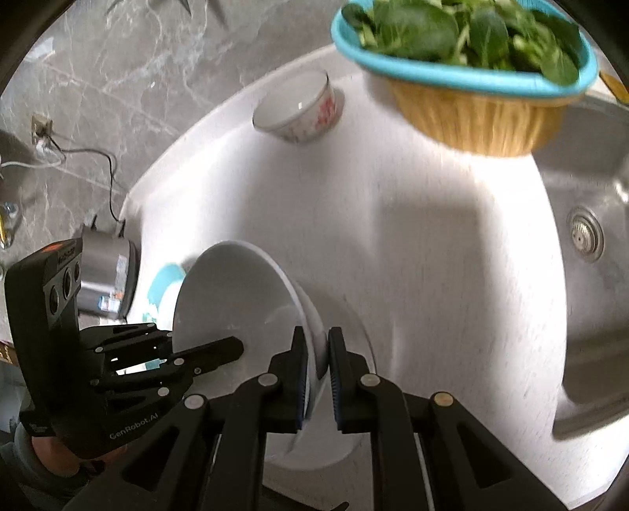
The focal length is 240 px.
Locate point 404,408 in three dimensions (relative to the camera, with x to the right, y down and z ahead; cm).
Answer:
(2.7, 4.1, 6.0)

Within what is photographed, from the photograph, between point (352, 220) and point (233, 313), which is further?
point (352, 220)

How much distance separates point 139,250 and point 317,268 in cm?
58.2

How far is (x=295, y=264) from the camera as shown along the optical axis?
0.819 feet

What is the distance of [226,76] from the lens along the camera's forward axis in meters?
0.283

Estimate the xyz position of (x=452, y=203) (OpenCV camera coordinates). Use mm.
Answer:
(121, -61, 179)

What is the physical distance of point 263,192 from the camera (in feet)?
0.991

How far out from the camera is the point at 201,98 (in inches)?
12.68

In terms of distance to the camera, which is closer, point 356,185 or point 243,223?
point 356,185

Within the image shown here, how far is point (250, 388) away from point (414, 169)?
22.5cm

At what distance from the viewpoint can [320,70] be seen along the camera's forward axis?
0.894 feet

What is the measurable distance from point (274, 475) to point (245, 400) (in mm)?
240

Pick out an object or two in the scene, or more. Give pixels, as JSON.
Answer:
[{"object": "plate", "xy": [235, 291]}, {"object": "steel pot", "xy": [105, 271]}]

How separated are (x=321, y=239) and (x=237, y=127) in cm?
34.3

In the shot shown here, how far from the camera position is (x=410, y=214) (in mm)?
198

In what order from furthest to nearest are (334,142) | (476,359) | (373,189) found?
(334,142) → (373,189) → (476,359)

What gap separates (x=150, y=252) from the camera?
0.482 meters

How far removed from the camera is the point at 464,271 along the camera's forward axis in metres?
0.164
